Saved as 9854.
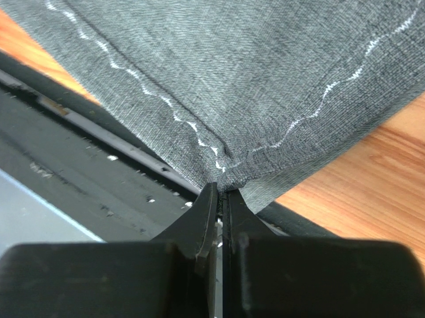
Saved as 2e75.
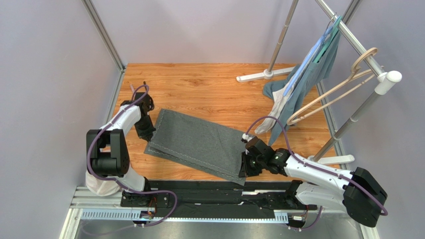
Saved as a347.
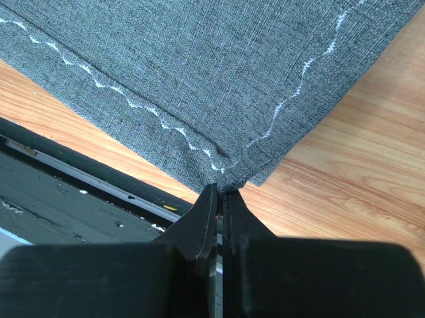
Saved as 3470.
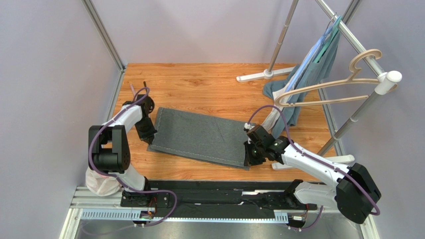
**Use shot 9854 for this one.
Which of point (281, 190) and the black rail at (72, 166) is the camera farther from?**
the black rail at (72, 166)

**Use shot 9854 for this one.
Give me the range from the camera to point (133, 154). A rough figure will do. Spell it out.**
nine inches

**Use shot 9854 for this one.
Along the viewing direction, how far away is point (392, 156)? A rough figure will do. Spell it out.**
five inches

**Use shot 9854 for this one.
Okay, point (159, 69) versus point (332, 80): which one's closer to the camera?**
point (332, 80)

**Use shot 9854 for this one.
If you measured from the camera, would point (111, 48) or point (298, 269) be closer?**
point (298, 269)

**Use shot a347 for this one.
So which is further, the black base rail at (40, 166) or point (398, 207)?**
the black base rail at (40, 166)

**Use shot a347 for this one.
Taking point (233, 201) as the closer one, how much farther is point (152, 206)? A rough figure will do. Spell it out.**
five inches

